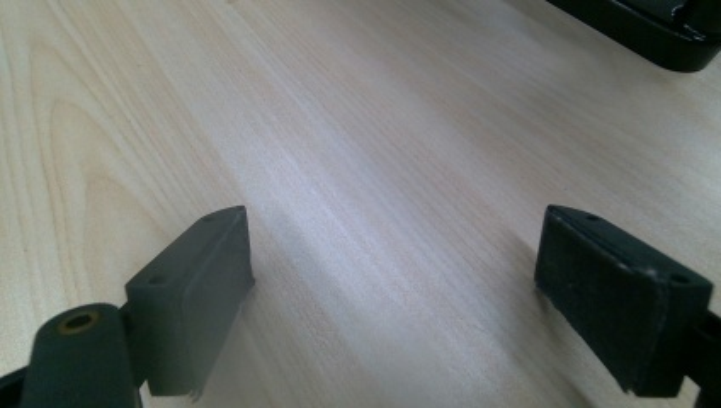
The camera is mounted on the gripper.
How far back from the lens is the spot at (505, 19)?
=> About 15.7 centimeters
Would you say the spot at (427, 67) lies more than 30 centimeters from where the camera is? (yes/no)
=> No
is the spot at (237, 140) closer than 20 centimeters to the camera
(yes/no)
=> Yes
